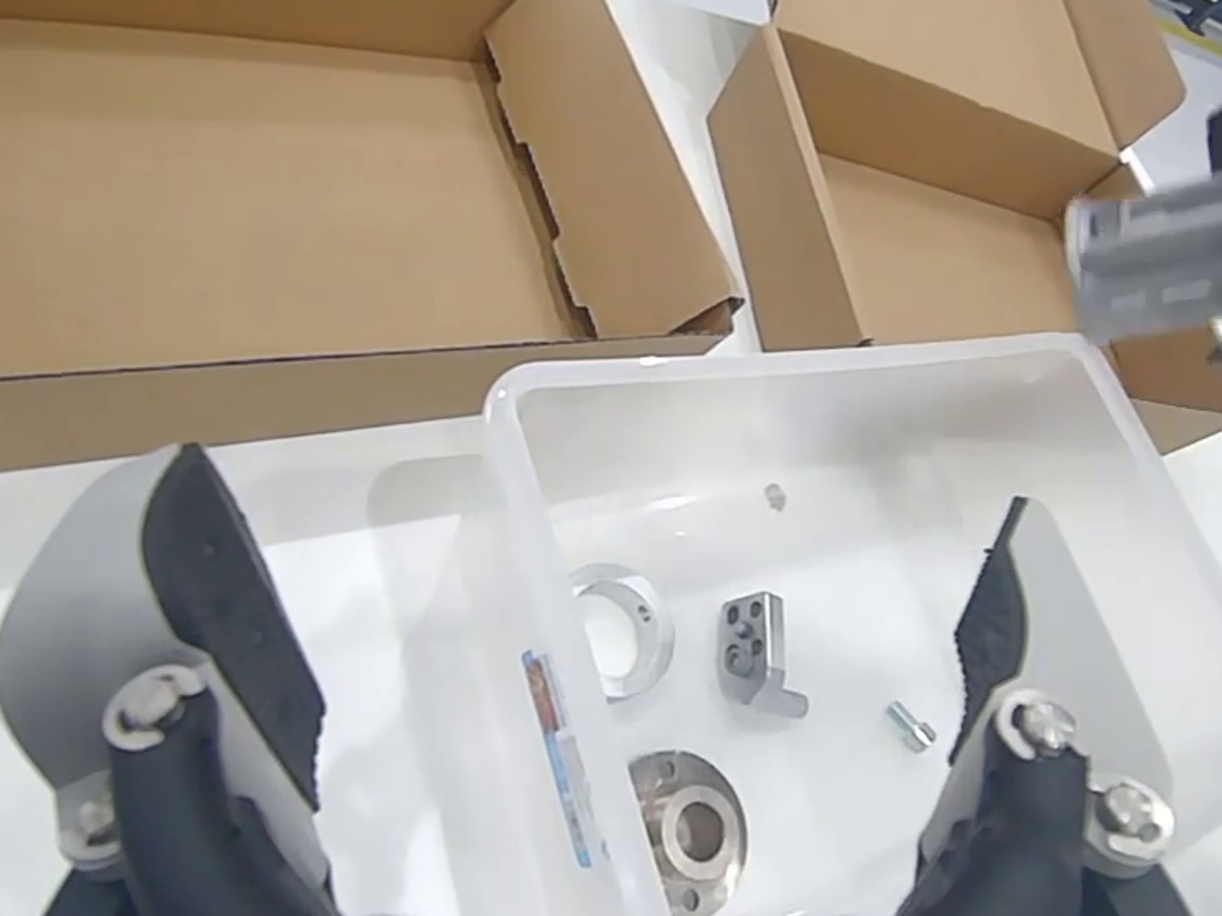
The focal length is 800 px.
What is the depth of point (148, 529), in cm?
8.5
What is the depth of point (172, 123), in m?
0.328
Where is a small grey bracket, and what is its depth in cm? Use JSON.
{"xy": [752, 627], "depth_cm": 31.5}
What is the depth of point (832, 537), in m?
0.372
